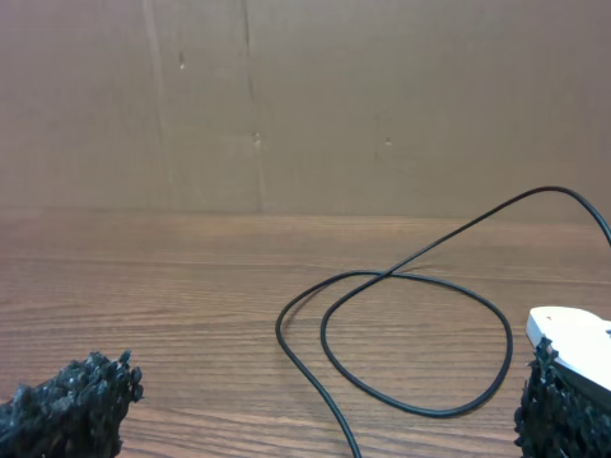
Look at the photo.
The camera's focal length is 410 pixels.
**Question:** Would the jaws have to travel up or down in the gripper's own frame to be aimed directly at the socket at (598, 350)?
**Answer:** down

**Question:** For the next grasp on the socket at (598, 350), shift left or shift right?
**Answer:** right

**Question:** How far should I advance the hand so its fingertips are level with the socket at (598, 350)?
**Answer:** about 6.1 in

